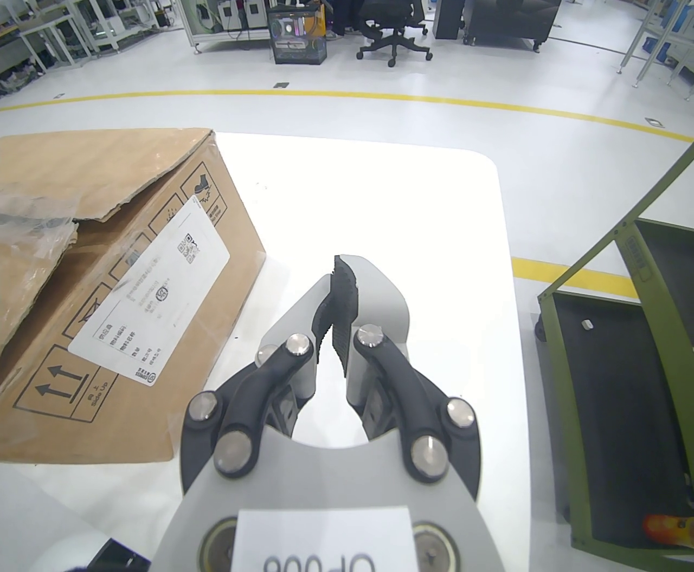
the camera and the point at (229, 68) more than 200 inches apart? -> no
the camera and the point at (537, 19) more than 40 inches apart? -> yes
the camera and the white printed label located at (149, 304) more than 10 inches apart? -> no
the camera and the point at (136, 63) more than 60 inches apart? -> yes
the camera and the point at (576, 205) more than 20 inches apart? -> yes
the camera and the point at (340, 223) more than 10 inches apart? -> yes
